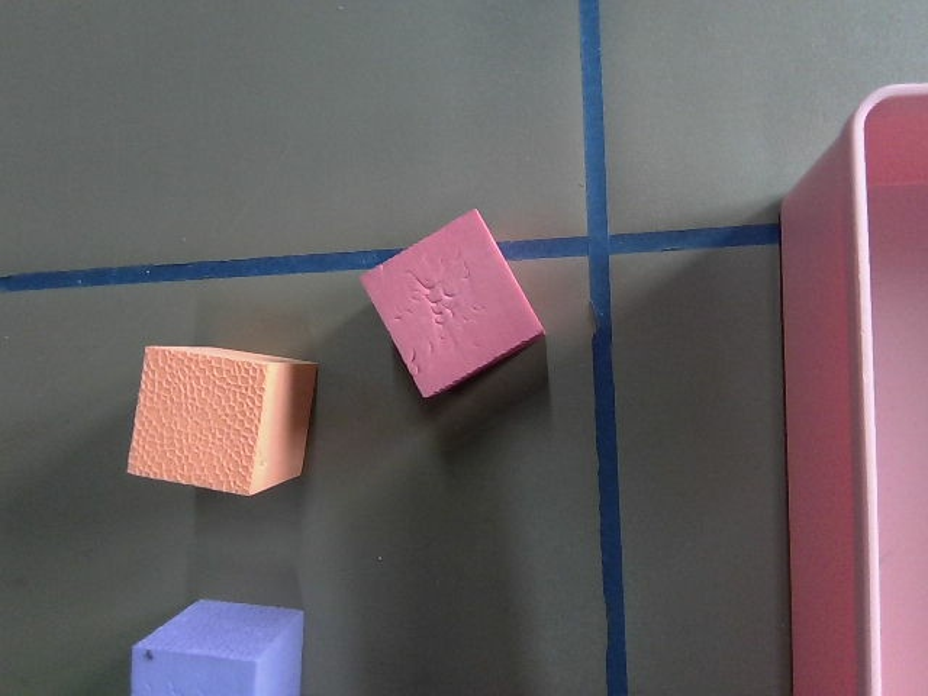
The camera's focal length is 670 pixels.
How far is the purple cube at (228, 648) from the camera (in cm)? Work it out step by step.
Real size ≈ 8.0 cm
Opposite edges: (134, 648), (300, 648)
Apparent size = 300 - 134 = 166 px
Depth = focal length × real size / apparent size = 670 × 8.0 / 166 = 32.3 cm
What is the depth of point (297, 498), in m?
0.36
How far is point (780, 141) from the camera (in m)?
0.33
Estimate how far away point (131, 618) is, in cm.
37.1
